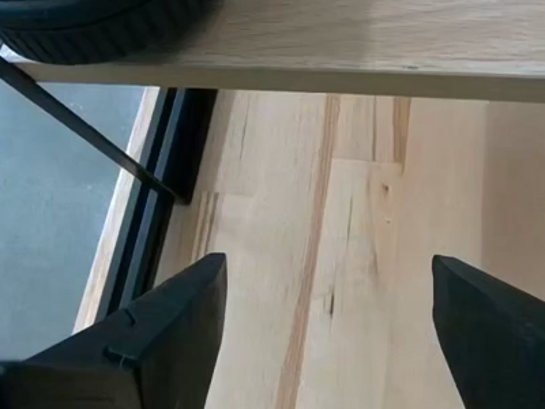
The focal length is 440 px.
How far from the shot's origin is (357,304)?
0.785ft

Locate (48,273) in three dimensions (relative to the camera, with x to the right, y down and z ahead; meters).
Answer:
(-0.651, 0.200, 1.319)

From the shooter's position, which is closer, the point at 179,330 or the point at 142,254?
the point at 179,330

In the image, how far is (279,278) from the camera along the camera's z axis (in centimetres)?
25.4

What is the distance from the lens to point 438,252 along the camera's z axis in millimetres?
238

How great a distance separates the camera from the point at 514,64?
109mm

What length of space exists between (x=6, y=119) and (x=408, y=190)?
1.652 meters

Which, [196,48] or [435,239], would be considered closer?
[196,48]

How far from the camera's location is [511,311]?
72 mm

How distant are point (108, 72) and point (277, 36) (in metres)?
0.059

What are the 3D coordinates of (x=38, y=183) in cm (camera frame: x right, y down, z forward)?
(-73.6, -6.7, 142.8)

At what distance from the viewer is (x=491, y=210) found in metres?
0.238

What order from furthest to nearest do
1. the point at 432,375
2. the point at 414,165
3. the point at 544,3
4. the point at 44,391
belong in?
the point at 414,165, the point at 432,375, the point at 544,3, the point at 44,391

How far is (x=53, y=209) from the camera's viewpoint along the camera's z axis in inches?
54.52

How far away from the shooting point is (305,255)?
10.02 inches

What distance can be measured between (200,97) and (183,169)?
5.2cm

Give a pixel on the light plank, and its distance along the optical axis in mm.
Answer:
(443,19), 118 mm

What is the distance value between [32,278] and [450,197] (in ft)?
4.469
